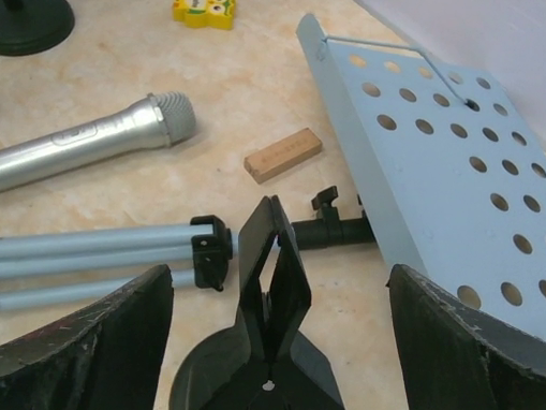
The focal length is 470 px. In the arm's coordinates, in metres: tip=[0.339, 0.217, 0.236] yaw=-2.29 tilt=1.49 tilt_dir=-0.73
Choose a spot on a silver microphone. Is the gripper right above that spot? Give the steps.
Silver microphone: pixel (156, 122)
Where the gripper would land: (281, 275)
Error right in the picture ≈ -0.094 m
Error up in the picture ≈ 0.232 m
Picture right, in the arm's axes = (cos(yaw), sin(yaw)) = (cos(-2.29), sin(-2.29)) = (-0.659, -0.752)
Picture up, in the arm's axes = (-sin(yaw), cos(yaw)) = (0.752, -0.659)
Move = error right * picture right + error up * picture up = -0.094 * (-0.659, -0.752) + 0.232 * (0.752, -0.659) = (0.236, -0.082) m
New position = tip + move = (0.339, 0.217) + (0.236, -0.082) = (0.575, 0.135) m
Distance to move = sqrt(0.236^2 + (-0.082)^2) = 0.250 m
Lined up (within 0.02 m)? 0.250 >= 0.02, so no
